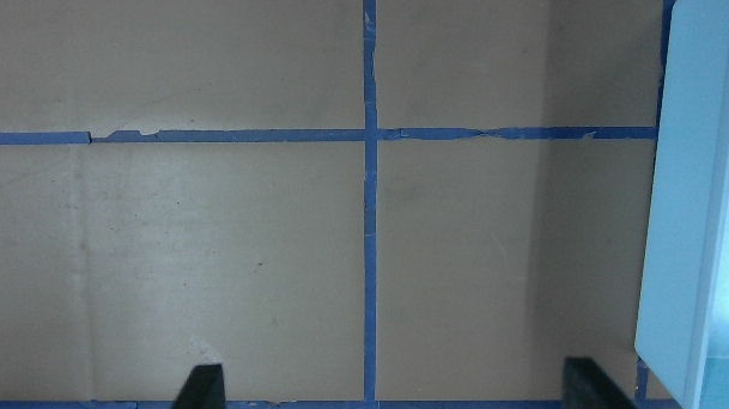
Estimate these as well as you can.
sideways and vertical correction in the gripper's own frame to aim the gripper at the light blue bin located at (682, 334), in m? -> right by 0.227 m / down by 0.084 m
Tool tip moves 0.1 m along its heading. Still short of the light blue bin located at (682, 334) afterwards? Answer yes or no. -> yes
